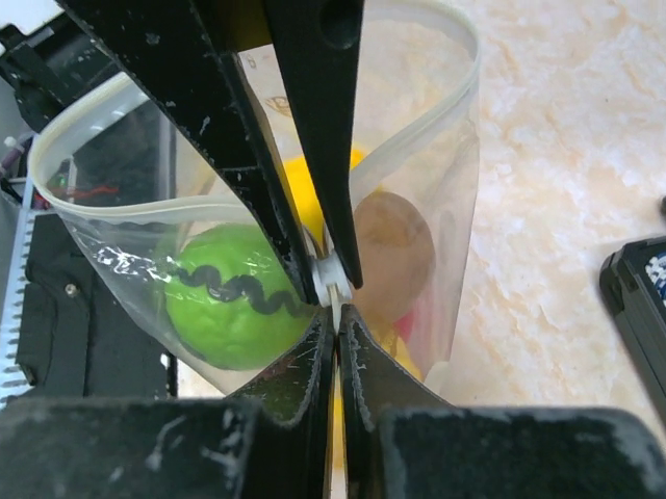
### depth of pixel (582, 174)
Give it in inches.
Looks like 17.5 inches.

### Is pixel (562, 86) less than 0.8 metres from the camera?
Yes.

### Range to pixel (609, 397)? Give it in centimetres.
Looks like 34.8 centimetres.

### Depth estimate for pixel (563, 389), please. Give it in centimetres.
It's 35.1 centimetres away.

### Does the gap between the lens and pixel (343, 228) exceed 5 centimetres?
Yes.

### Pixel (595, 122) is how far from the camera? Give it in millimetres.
477 millimetres from the camera.

